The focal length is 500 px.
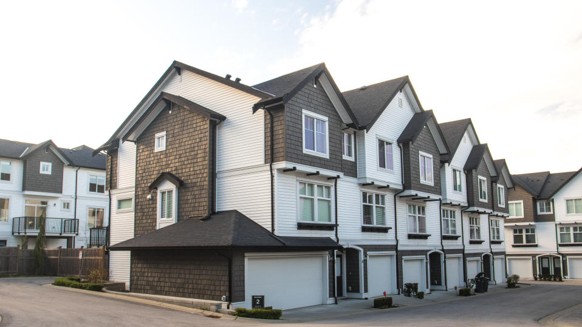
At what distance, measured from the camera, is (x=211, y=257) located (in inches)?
752

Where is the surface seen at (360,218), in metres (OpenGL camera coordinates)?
(3.42, -2.72, -24.47)

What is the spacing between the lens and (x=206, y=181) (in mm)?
21768

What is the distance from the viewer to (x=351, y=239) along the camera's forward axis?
77.5 ft

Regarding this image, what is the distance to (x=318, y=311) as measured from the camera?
64.3 feet

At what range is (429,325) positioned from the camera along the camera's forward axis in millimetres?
16013

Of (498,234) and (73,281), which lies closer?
(73,281)

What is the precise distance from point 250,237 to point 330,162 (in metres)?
5.84

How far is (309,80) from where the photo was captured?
71.2 ft

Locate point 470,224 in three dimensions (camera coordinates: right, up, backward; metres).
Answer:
(12.99, -4.39, -36.02)

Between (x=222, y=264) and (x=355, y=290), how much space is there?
8241 millimetres

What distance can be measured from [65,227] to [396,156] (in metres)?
25.7

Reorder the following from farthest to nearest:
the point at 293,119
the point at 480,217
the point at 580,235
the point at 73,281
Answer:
the point at 580,235
the point at 480,217
the point at 73,281
the point at 293,119

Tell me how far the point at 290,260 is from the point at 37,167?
25.9m

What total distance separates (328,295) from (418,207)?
10448mm

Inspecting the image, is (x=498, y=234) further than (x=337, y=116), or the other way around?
(x=498, y=234)

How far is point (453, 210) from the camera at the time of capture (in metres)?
33.6

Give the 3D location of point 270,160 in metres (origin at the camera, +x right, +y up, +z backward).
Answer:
(-0.85, 0.12, -20.13)

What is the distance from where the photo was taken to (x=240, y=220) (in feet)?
65.2

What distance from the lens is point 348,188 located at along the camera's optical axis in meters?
24.0

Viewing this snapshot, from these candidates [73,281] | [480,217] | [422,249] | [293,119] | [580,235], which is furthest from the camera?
[580,235]

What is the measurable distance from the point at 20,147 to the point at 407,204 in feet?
96.1
